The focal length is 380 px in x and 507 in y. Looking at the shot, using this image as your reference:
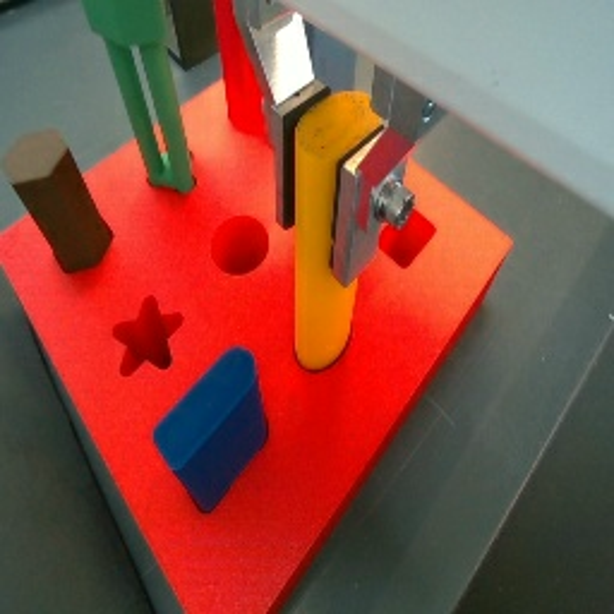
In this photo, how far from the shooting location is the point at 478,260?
0.730 ft

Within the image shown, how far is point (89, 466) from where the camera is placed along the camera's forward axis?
0.214 metres

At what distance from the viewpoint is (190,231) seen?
0.232m

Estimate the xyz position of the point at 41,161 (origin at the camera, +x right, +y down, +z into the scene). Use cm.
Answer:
(-12.8, -5.5, 18.4)

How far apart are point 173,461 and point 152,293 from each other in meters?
0.108

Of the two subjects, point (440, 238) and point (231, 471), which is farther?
point (440, 238)

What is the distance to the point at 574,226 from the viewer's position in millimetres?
301

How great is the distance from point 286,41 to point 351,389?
0.394 feet

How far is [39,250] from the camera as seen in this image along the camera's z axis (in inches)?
8.88

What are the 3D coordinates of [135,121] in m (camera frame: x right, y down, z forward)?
(-0.096, -0.083, 0.219)

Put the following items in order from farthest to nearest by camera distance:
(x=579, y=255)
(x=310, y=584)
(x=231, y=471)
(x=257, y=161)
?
(x=579, y=255) → (x=257, y=161) → (x=310, y=584) → (x=231, y=471)

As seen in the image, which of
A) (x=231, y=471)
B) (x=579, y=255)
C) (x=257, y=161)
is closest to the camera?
(x=231, y=471)

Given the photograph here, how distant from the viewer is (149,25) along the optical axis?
177mm

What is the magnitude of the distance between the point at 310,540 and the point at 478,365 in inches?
5.96

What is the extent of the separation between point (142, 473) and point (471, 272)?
19.3 centimetres

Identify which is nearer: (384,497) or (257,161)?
(384,497)

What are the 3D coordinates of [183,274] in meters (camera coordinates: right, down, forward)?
(-0.068, -0.015, 0.218)

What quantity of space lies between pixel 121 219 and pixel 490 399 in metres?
0.250

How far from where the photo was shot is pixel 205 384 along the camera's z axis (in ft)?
0.434

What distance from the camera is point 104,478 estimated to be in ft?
0.691

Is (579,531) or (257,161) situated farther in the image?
(257,161)

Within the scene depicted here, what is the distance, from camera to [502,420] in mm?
232

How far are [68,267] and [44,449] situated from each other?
0.253 feet
